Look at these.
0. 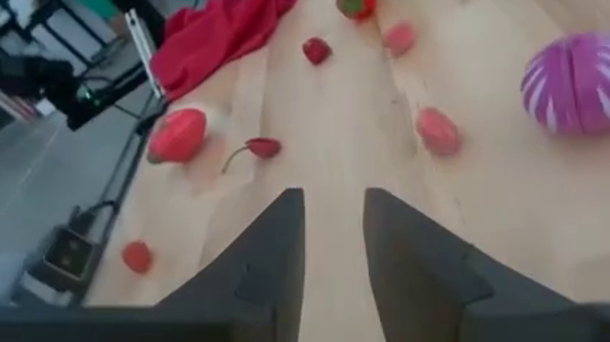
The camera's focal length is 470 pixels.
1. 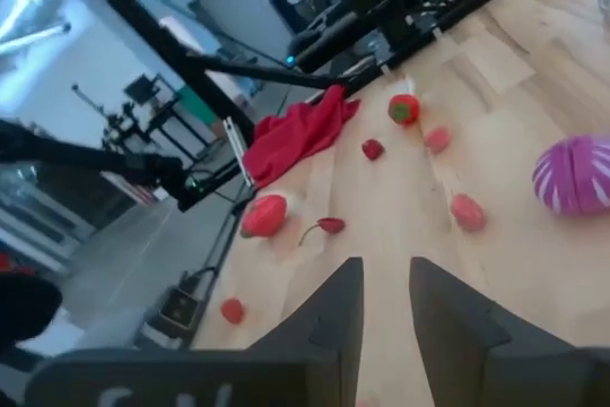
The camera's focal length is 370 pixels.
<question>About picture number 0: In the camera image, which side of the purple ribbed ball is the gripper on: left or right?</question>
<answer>Left</answer>
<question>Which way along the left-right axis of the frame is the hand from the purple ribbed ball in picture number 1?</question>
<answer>Left</answer>
